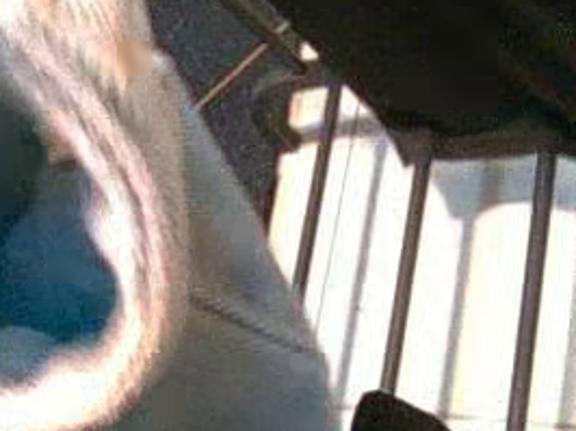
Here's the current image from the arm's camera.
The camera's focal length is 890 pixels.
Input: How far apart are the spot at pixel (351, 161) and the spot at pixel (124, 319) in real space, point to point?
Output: around 95 cm
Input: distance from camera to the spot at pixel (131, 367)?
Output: around 7 cm
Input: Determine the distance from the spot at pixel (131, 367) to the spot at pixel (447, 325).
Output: around 82 cm
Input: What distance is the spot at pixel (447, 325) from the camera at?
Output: around 87 cm
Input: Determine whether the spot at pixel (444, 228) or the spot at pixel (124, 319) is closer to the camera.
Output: the spot at pixel (124, 319)
